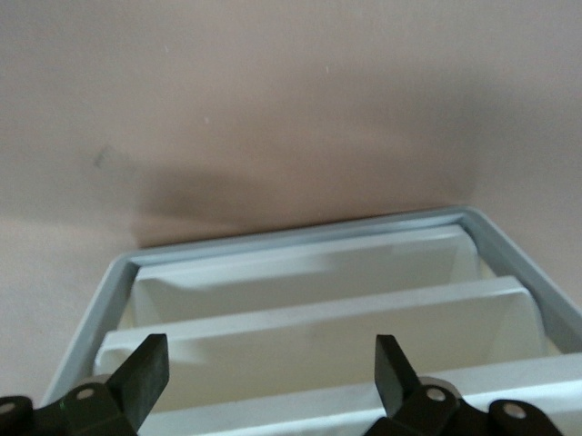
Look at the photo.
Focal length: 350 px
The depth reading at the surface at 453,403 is 4.0 in.
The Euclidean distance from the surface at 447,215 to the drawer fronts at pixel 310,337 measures 5.7 in.
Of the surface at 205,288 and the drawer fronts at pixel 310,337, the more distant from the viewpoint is the surface at 205,288.
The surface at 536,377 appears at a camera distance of 6.1 in.
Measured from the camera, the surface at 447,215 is 10.7 in away.
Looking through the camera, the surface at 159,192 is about 9.9 in away.
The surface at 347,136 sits 9.4 in from the camera.
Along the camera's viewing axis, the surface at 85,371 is 7.5 in out.
